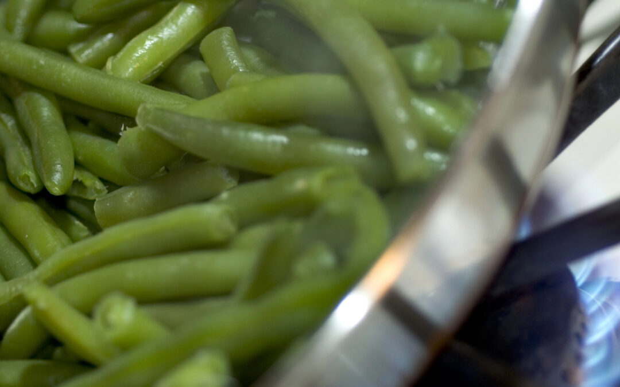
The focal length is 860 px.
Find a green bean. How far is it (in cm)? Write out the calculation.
Pixel: (227, 333)
Edge pixels: (63, 386), (348, 284)
Size in pixels = √((348 − 63)² + (386 − 284)²) = 303 px
True size ≈ 6.3 cm
Depth = focal length × true size ÷ size in pixels = 860 × 6.3 ÷ 303 = 17.9 cm
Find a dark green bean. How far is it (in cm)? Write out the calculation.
Pixel: (265, 145)
Edge pixels: (139, 122), (389, 167)
Size in pixels = √((389 − 139)² + (167 − 122)²) = 254 px
True size ≈ 6.3 cm
Depth = focal length × true size ÷ size in pixels = 860 × 6.3 ÷ 254 = 21.3 cm
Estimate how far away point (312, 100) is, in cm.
21.4
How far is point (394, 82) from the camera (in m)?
0.197
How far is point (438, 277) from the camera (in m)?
0.177
